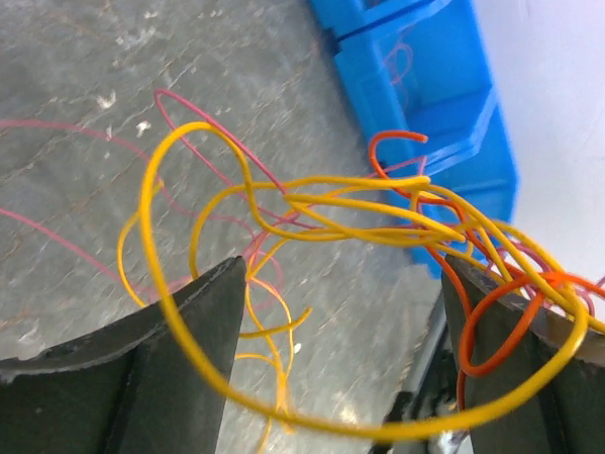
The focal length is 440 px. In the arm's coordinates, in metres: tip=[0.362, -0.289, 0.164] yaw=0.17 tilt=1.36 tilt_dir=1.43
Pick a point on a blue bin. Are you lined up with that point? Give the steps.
Blue bin: pixel (359, 4)
Spot straight below the gripper: (110, 300)
Error right in the picture ≈ 0.155 m
Error up in the picture ≈ 0.289 m
Picture right, in the arm's axes = (cos(yaw), sin(yaw)) = (cos(0.17), sin(0.17)) = (0.986, 0.169)
Picture up, in the arm's axes = (-sin(yaw), cos(yaw)) = (-0.169, 0.986)
Move = error right × picture right + error up × picture up = 0.155 × (0.986, 0.169) + 0.289 × (-0.169, 0.986) = (0.104, 0.311) m
New position = tip + move = (0.362, -0.289) + (0.104, 0.311) = (0.466, 0.022) m
Length of the move = √(0.104² + 0.311²) = 0.328 m
Lined up (within 0.02 m)? 0.328 ≥ 0.02, so no
